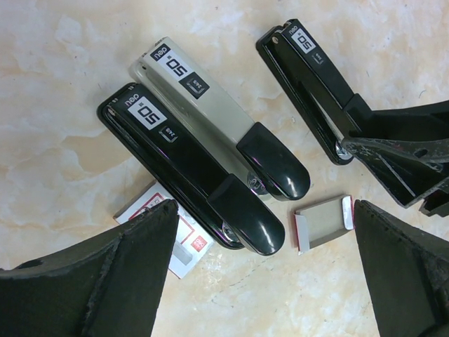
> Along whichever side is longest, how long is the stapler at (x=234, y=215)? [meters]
About 0.14 metres
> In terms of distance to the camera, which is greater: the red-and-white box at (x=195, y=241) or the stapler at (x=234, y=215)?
The red-and-white box
